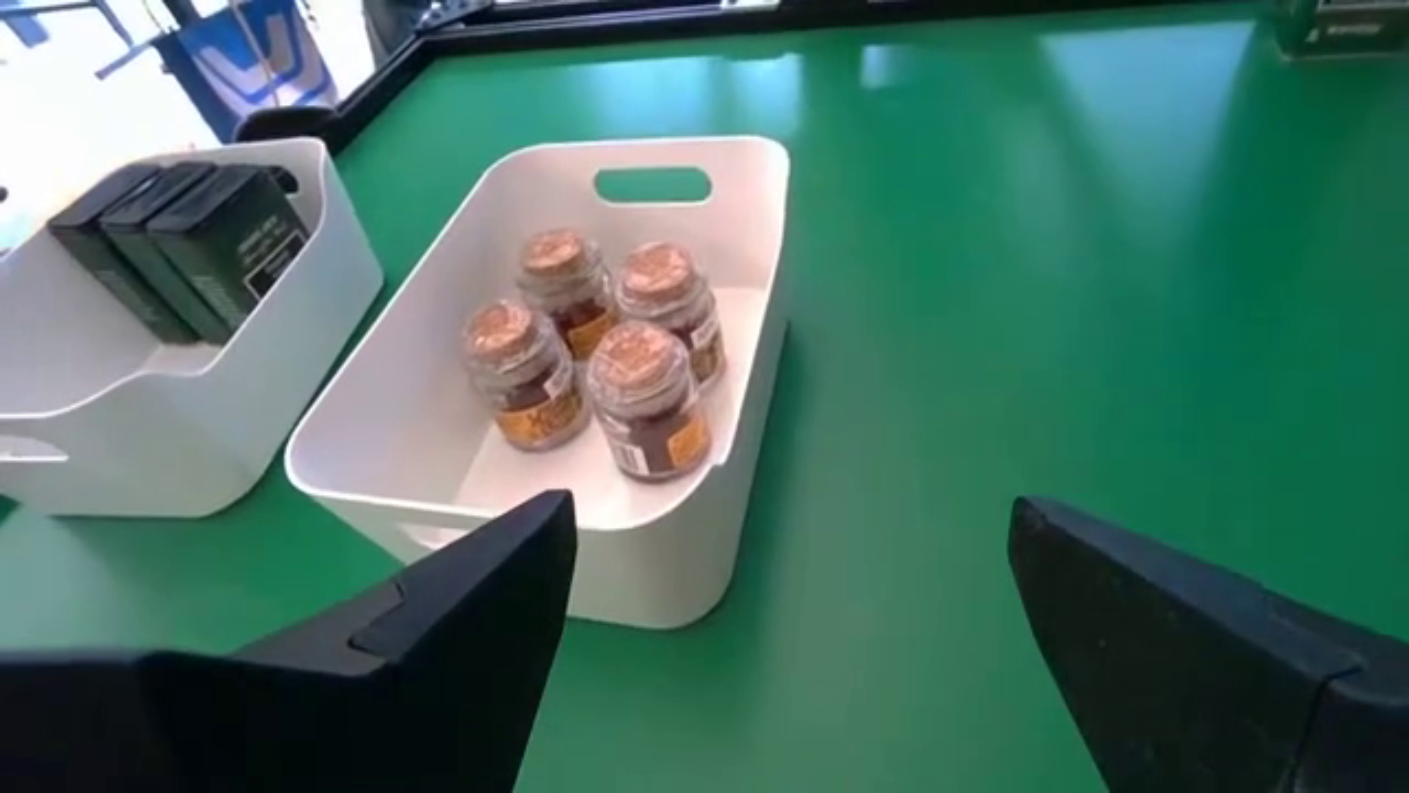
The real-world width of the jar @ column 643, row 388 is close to 37 mm.
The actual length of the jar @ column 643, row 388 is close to 64 mm.
